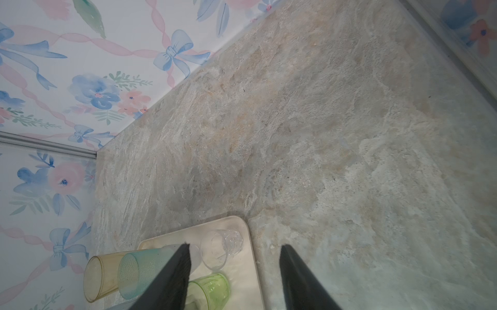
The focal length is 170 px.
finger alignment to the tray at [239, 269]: Right 0.1 centimetres / down 27.5 centimetres
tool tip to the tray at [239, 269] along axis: 16.3 centimetres
